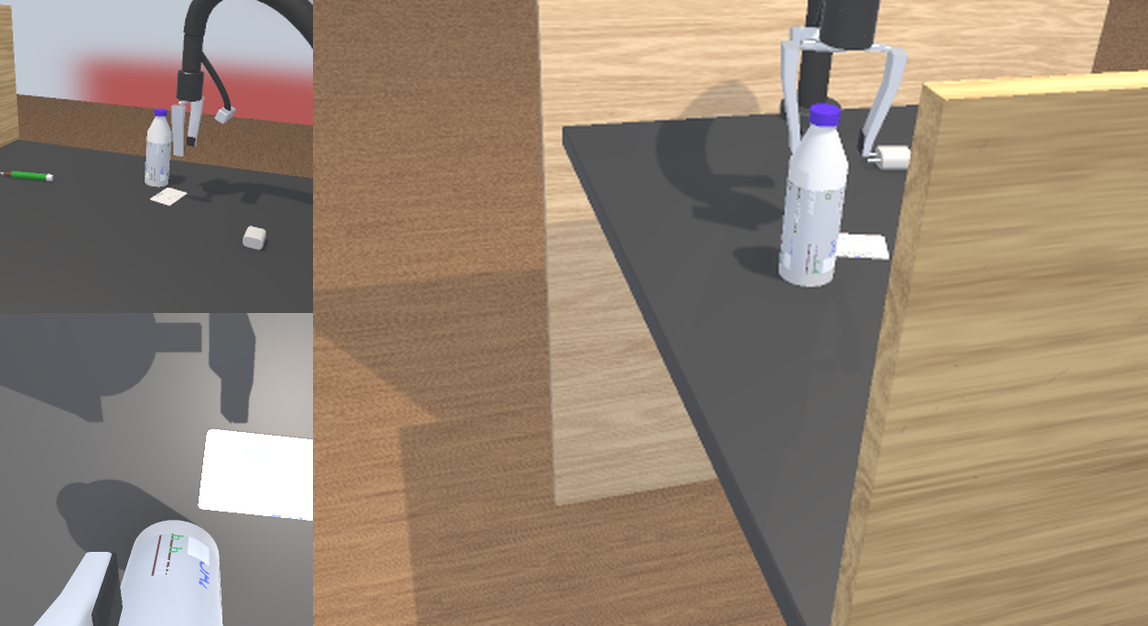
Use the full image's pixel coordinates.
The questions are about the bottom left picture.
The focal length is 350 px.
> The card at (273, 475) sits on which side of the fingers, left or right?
right
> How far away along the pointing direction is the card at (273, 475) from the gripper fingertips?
roughly 10.7 cm
